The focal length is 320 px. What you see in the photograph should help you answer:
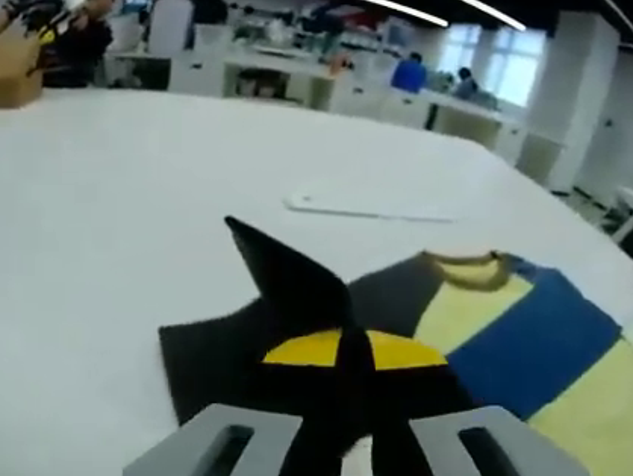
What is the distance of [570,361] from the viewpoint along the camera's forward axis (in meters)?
0.24

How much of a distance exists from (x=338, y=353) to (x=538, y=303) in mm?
342

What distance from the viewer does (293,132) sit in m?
0.71

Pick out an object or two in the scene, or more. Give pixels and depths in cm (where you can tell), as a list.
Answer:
- collar (467, 267): 36.3 cm
- white table (50, 219)
- garment (535, 370): 23.3 cm

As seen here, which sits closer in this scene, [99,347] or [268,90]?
[99,347]

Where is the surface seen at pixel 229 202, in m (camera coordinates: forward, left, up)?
(0.405, 0.114, 0.044)

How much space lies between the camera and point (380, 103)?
222.8cm

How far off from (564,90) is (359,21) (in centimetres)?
374.8

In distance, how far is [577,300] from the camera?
31.9 cm

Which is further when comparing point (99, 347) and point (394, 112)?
point (394, 112)

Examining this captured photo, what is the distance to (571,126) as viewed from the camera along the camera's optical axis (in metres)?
2.88

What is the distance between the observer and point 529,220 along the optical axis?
536mm

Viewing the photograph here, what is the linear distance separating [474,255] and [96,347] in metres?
0.43

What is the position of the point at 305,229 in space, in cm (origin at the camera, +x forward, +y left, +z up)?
(38.5, 1.4, 1.0)

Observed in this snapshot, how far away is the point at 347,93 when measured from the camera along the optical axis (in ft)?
7.15

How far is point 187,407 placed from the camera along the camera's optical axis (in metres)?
0.18

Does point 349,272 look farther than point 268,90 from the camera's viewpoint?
No

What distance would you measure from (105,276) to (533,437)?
32.2 centimetres
